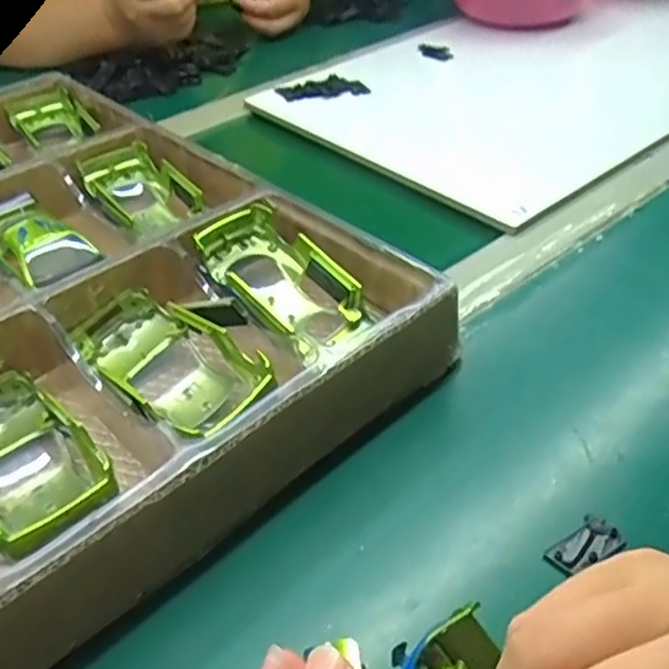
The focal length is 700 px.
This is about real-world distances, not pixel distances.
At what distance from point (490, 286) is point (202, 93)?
16.10 inches

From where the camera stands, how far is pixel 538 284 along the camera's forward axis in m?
0.434

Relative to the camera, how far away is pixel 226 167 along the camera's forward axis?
1.537 feet

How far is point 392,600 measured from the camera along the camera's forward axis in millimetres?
291

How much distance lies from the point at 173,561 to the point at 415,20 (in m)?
0.903

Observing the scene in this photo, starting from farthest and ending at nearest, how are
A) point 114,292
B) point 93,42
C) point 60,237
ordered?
1. point 93,42
2. point 60,237
3. point 114,292

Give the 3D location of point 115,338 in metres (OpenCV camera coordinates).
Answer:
(-0.122, 0.002, 0.389)

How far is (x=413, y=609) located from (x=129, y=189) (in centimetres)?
35.8

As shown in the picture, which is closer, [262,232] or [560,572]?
[560,572]

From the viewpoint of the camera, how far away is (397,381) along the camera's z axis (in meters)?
0.355

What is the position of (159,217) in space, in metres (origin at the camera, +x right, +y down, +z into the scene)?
(-0.124, -0.083, 0.498)

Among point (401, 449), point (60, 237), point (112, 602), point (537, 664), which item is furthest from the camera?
point (60, 237)

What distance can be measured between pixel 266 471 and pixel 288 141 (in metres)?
0.385

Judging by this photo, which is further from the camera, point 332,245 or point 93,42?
point 93,42

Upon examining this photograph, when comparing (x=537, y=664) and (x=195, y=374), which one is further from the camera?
(x=195, y=374)

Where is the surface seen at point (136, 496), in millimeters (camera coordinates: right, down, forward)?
(-76, 62, 269)

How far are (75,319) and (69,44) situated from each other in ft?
1.705

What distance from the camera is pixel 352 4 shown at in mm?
846

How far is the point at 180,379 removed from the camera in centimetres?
37.7

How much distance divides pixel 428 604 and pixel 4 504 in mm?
195

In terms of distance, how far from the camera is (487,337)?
40.4 cm

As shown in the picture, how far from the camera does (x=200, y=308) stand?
369mm

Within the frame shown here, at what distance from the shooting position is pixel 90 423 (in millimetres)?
359
